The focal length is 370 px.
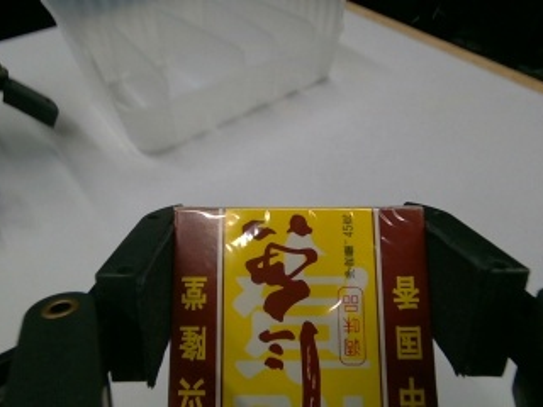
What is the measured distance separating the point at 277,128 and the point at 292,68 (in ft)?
0.179

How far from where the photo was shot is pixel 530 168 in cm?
31.2

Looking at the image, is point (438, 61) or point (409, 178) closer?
point (409, 178)

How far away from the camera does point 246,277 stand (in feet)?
0.276

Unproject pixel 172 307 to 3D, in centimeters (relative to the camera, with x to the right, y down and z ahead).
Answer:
(-2.3, 2.4, 8.3)

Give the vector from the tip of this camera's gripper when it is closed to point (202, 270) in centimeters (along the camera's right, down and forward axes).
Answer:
(-2.2, 0.7, -2.8)

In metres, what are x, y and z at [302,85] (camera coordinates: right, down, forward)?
(0.030, -0.115, 0.359)

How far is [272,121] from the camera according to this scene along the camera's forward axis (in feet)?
1.103

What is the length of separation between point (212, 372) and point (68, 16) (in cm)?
34.4

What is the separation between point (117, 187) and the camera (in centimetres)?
27.9

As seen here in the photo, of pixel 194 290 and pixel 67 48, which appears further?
pixel 67 48

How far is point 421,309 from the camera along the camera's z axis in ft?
0.274

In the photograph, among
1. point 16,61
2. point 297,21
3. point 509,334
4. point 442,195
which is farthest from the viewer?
point 16,61

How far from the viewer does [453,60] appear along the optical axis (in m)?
0.422

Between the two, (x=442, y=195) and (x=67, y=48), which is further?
(x=67, y=48)

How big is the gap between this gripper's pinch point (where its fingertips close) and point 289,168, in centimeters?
19.0

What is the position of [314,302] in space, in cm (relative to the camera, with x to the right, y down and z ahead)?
(1.0, 2.2, 8.3)

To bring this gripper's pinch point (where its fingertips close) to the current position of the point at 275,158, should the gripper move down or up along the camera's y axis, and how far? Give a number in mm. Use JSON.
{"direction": "up", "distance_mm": 46}

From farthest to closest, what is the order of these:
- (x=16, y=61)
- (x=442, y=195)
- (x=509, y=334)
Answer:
1. (x=16, y=61)
2. (x=442, y=195)
3. (x=509, y=334)

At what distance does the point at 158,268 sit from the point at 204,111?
0.241 m

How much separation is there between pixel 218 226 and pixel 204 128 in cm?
24.0

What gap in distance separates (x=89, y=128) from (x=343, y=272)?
307 mm

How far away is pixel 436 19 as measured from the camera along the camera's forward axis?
1.636 m

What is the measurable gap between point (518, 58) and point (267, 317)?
6.232 feet

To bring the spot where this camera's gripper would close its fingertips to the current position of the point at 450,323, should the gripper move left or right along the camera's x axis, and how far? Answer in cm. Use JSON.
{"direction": "right", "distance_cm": 3.2}

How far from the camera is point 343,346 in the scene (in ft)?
0.266

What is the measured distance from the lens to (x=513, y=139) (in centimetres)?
33.6
